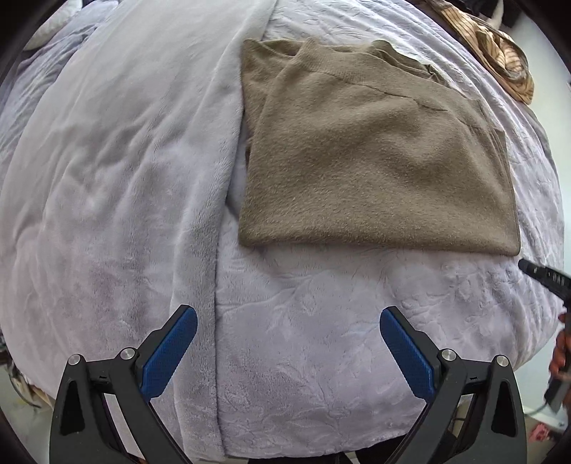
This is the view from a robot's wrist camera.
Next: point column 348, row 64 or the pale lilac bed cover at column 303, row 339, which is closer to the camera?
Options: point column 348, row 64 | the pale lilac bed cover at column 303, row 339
the pale lilac bed cover at column 303, row 339
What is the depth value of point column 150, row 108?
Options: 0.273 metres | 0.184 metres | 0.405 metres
0.184 metres
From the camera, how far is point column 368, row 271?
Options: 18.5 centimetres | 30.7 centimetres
18.5 centimetres
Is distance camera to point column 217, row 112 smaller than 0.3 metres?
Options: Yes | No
Yes
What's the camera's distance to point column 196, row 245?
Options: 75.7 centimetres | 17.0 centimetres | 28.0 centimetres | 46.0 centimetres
17.0 centimetres
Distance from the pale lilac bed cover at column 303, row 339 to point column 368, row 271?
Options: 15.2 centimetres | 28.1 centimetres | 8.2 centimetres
8.2 centimetres
